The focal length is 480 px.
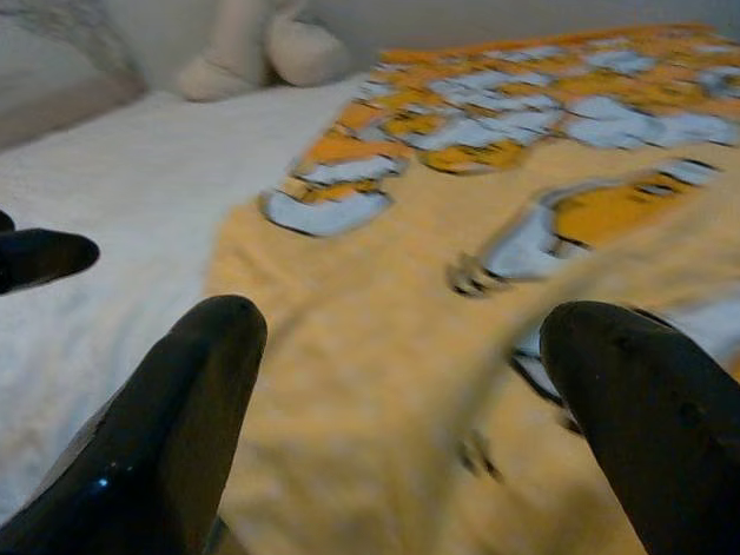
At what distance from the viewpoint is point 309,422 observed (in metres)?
0.29

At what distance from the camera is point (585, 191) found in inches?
17.70

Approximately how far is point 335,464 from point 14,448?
0.836 ft

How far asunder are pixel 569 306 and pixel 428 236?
1.066ft

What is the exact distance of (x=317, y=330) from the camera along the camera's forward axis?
1.080 ft

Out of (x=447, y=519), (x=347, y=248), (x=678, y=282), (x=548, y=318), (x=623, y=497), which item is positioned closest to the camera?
(x=623, y=497)

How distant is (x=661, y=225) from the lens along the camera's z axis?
371 millimetres

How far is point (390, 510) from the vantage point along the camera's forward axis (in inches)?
10.20

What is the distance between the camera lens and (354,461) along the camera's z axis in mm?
271

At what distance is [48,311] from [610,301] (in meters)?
0.48

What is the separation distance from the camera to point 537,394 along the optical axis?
275 millimetres

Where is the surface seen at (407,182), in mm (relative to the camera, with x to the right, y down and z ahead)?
(42, -108, 539)

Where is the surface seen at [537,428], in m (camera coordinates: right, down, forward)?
(0.092, 0.083, 0.261)

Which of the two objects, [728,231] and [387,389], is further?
[728,231]

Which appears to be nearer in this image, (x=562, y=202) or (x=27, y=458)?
(x=27, y=458)

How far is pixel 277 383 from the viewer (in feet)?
1.02

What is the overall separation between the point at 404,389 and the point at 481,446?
53 mm

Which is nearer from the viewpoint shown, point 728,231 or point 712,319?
point 712,319

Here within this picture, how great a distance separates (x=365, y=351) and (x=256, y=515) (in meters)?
0.12

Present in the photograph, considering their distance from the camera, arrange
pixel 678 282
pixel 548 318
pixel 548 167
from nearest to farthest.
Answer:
1. pixel 548 318
2. pixel 678 282
3. pixel 548 167

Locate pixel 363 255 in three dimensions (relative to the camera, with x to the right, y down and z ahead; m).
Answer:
(-0.006, -0.019, 0.405)

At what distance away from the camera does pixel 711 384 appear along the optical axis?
0.07 metres

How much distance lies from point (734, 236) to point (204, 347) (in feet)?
1.30
